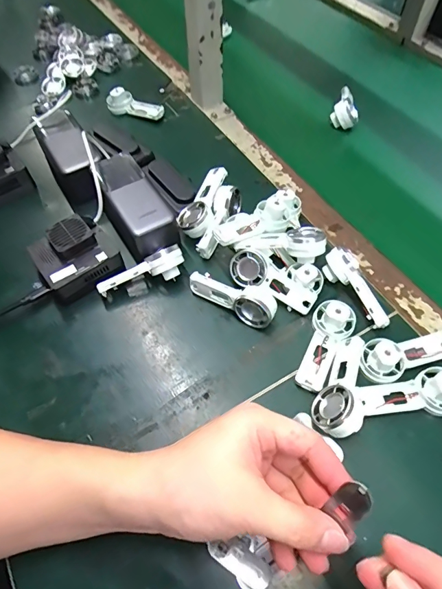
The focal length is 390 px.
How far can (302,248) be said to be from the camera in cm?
38.5

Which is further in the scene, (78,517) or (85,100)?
(85,100)

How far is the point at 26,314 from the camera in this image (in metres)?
0.410

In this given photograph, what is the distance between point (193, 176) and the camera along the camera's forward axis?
49.9 centimetres

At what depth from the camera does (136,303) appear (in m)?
0.416

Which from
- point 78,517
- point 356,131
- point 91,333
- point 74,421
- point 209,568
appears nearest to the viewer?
point 78,517

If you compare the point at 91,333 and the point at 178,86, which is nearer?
the point at 91,333

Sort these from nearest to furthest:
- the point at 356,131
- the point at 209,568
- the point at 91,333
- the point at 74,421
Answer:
the point at 209,568 → the point at 74,421 → the point at 91,333 → the point at 356,131

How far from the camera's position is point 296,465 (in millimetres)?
263

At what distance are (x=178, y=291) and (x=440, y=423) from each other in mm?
275

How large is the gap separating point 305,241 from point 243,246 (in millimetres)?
64

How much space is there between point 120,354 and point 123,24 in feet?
2.294

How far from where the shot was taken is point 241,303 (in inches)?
15.06

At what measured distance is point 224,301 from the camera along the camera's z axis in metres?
0.400

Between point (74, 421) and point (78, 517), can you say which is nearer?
point (78, 517)

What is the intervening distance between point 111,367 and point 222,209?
0.209 m

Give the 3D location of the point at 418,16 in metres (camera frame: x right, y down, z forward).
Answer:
(0.353, -0.497, 0.700)

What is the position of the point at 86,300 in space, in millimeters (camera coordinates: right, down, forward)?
(-143, 6, 415)

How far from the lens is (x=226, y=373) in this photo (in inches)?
14.56

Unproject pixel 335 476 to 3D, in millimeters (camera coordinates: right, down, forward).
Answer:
(69, 109, 235)

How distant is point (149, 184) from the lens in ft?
1.481

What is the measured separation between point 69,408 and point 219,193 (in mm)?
275

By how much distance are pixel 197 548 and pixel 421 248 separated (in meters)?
0.420
